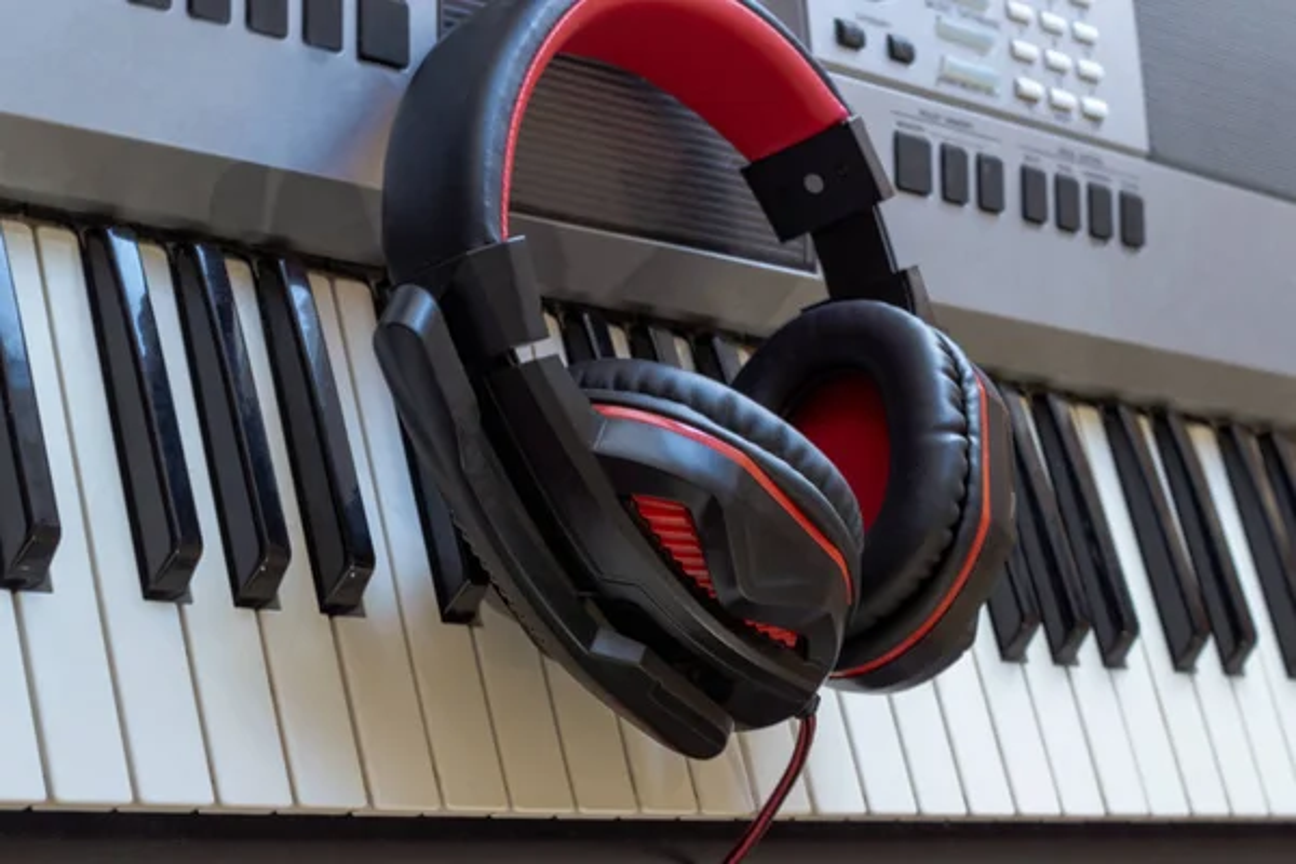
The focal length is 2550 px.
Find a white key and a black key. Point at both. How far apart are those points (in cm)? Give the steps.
White key: pixel (115, 564), depth: about 53.2 cm
Black key: pixel (143, 415), depth: about 55.0 cm
Offset across the image: about 3.1 cm
Depth offset = 55.0 - 53.2 = 1.8 cm
Total distance = sqrt(offset across the image^2 + depth offset^2) = sqrt(3.1^2 + 1.8^2) = 3.6 cm
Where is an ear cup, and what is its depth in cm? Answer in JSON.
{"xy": [899, 474], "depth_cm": 58.2}
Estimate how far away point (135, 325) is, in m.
0.56
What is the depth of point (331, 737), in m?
0.54
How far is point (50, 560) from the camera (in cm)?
51.9
